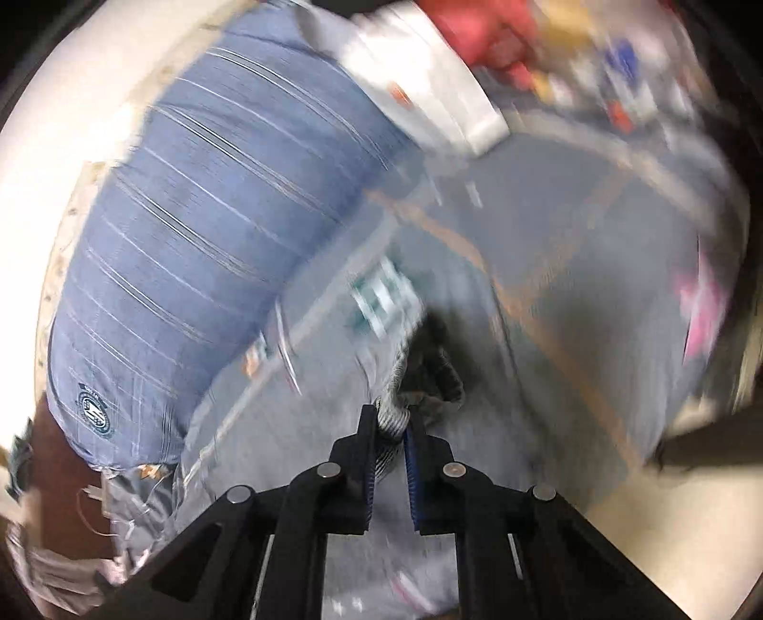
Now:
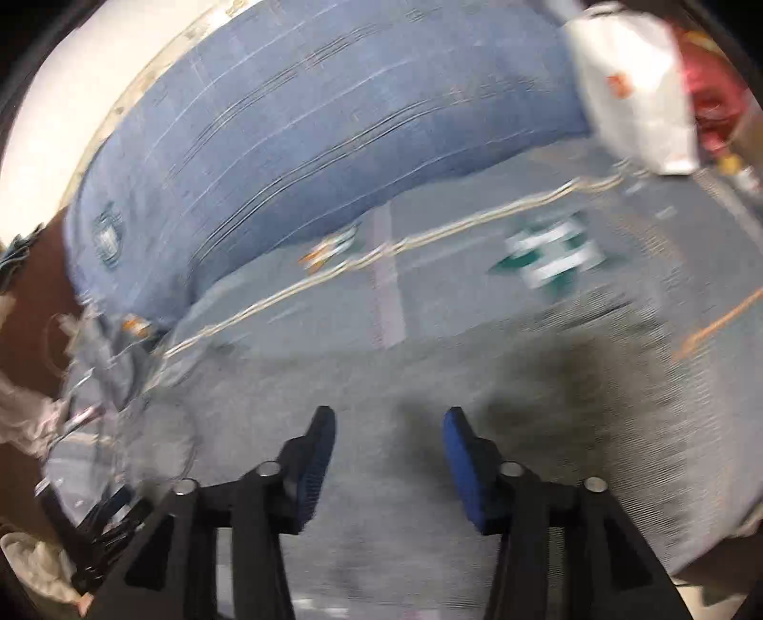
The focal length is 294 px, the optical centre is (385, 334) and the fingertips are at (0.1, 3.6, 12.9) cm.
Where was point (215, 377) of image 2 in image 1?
[222, 482]
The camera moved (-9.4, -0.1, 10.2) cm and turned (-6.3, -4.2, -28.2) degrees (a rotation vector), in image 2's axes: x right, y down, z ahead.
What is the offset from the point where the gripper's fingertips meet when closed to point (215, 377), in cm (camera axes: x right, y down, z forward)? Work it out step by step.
In image 1: (222, 482)
Lens distortion: too large to triangulate
Depth by eye ~ 28.3 cm
Right of the camera ~ -18.8 cm
Down from the camera ~ 4.8 cm
From the fingertips = (right, down, depth) - fingertips = (-18.8, 4.8, 28.3) - (0.1, 3.6, 12.9) = (-18.9, 1.2, 15.4) cm
Between the fingers? no
